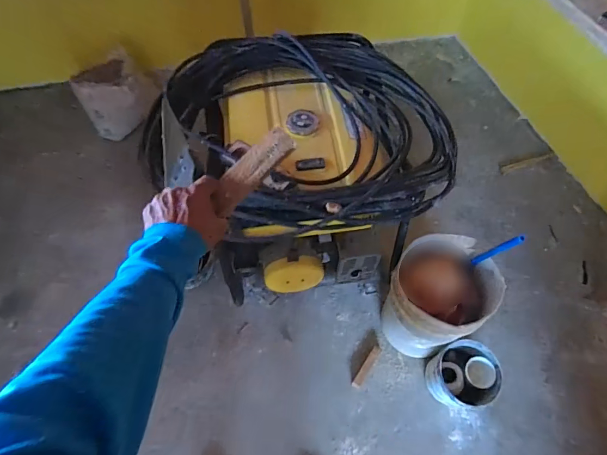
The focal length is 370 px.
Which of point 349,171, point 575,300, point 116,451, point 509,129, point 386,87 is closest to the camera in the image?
point 116,451

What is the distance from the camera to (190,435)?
4.001 ft

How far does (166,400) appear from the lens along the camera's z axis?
1.24 meters

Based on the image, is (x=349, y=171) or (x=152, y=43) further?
(x=152, y=43)

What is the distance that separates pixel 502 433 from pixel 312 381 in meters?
0.66

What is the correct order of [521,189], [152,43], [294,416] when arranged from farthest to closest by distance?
1. [152,43]
2. [521,189]
3. [294,416]

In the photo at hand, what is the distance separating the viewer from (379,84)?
1158 mm

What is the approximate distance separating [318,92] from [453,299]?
760 millimetres

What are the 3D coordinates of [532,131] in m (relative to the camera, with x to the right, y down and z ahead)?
(1.267, -0.531, 1.958)

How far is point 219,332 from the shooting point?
4.547 feet

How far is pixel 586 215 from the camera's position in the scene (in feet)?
5.49

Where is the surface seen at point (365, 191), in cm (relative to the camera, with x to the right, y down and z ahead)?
(14.4, -8.2, 84.5)

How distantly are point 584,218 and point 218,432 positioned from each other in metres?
1.82

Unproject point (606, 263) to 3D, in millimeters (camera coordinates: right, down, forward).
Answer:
(1341, 157, 1546)

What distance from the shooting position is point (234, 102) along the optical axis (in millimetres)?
1137

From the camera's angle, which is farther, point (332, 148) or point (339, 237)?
point (339, 237)

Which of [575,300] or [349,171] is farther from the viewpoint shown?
[575,300]

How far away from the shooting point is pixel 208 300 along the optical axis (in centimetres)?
141.9

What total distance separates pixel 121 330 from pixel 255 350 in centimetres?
110.5

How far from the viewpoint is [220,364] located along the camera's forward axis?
1.33m

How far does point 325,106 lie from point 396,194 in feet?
1.27

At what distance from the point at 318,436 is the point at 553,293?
3.573ft

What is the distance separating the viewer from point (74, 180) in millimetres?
1866
